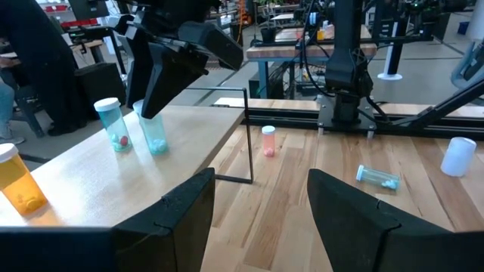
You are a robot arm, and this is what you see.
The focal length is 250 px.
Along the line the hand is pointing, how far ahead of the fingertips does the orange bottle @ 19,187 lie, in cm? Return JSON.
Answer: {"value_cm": 8.6}
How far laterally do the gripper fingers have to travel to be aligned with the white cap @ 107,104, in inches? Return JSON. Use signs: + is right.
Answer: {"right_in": -6.5}
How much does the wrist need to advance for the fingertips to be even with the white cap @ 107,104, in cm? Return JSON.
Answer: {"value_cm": 17.6}
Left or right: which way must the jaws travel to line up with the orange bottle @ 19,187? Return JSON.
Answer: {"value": "left"}
